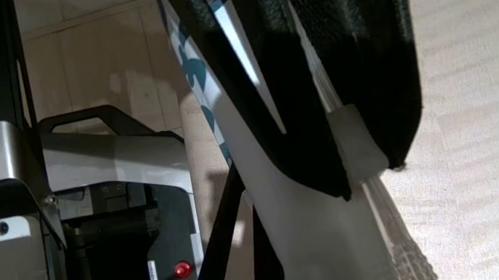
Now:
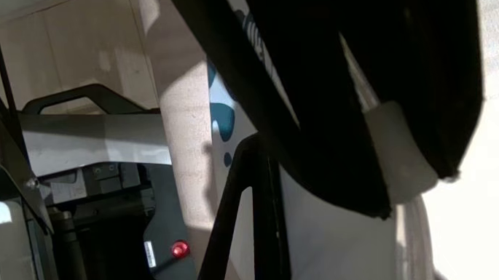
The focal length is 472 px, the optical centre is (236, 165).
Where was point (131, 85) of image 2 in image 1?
[140, 107]
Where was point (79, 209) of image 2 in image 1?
[84, 226]
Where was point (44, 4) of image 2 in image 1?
[59, 26]
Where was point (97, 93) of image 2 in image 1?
[109, 114]
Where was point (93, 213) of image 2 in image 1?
[97, 231]
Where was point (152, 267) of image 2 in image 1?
out of view
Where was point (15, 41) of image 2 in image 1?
[29, 60]
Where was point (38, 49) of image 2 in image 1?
[52, 69]
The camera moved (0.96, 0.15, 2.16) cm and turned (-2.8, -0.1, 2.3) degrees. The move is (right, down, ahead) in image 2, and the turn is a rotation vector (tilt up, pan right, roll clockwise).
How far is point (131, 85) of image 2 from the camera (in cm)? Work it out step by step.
In image 1: (140, 107)
Lens distortion: small
Without the rotation = (140, 107) rotated by (2.8, 0.1, -2.3) degrees = (137, 87)
Disparity in x = 137 − 131 = 6 px, too small to triangulate
Depth by eye ≈ 100.0 cm
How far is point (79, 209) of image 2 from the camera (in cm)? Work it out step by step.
In image 1: (84, 226)
Lens distortion: small
Without the rotation = (84, 226) rotated by (2.8, 0.1, -2.3) degrees = (88, 209)
Disparity in x = 88 − 79 = 9 px, too small to triangulate
Depth by eye ≈ 81.8 cm
